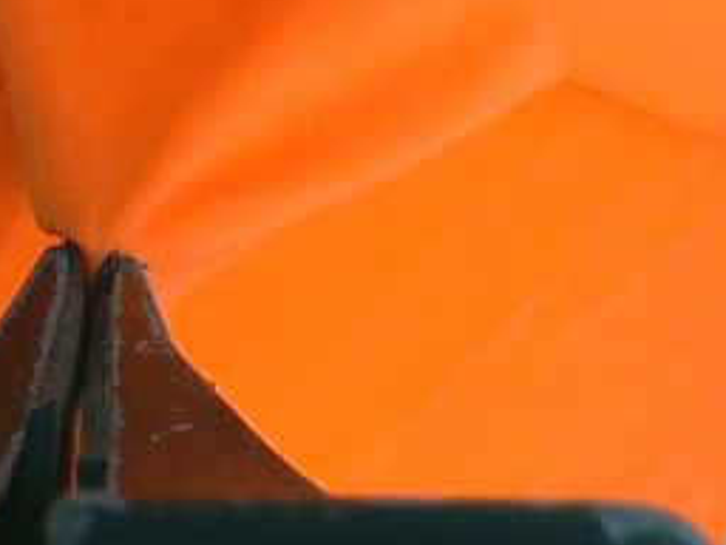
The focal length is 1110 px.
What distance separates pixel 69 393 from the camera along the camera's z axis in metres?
0.098

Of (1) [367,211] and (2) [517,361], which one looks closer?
(1) [367,211]

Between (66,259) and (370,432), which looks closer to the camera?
(66,259)

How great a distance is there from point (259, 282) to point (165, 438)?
0.225 m

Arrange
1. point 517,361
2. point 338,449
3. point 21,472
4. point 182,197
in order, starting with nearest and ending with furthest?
point 21,472 < point 182,197 < point 338,449 < point 517,361

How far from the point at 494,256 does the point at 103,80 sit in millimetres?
220

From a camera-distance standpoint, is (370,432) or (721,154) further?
(721,154)

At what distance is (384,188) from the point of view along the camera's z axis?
32.2 cm

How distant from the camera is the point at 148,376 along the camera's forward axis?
0.099 metres

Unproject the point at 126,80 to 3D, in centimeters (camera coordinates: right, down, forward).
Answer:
(-4.0, -3.2, 18.4)

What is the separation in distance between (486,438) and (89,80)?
0.966ft

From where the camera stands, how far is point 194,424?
8.9 cm

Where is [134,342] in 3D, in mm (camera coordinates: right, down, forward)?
(-22, 7, 107)

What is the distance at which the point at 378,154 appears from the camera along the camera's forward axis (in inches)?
9.87

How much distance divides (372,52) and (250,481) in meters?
0.171

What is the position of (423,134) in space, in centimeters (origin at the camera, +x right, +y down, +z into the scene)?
(1.3, -3.2, 26.2)

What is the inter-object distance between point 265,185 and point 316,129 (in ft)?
0.063

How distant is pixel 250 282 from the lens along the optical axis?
0.307 m

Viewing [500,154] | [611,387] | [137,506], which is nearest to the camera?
[137,506]

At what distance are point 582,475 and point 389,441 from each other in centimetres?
14.4

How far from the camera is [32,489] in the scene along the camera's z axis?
7.5cm

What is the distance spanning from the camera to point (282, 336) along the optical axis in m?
0.329

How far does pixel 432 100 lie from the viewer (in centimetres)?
26.1
